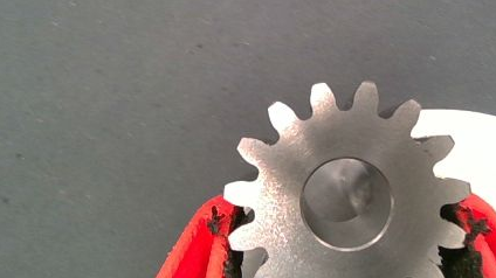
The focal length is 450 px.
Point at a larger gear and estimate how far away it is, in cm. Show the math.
Position in the image: (362, 229)
Endpoints: (257, 176), (462, 241)
Apparent size = sqrt((462 - 257)^2 + (241 - 176)^2) = 215 px
Physical size ≈ 3.6 cm
Depth = focal length * physical size / apparent size = 450 * 3.6 / 215 = 7.5 cm
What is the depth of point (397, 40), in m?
0.14
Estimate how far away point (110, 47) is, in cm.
13.5
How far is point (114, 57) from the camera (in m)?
0.14
